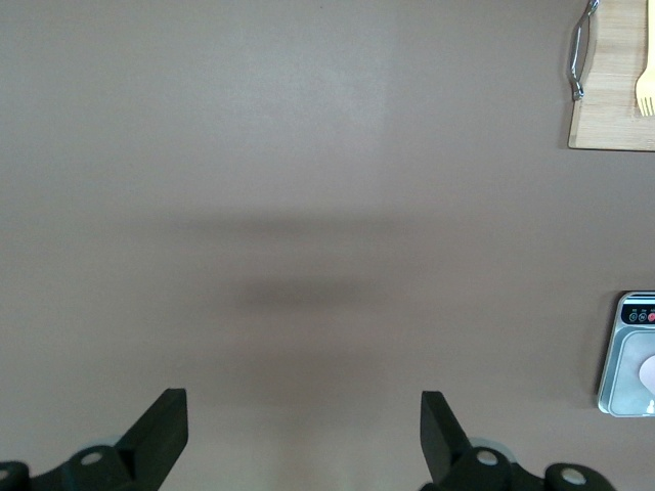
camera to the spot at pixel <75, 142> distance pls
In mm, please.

480 millimetres.

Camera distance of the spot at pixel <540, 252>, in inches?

22 inches.

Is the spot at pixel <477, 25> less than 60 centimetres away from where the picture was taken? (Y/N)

Y.

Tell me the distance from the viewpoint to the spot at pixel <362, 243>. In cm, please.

54 centimetres.

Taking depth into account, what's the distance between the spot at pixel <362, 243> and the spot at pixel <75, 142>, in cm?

38 centimetres.

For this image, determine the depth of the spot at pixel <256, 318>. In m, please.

0.56 metres.

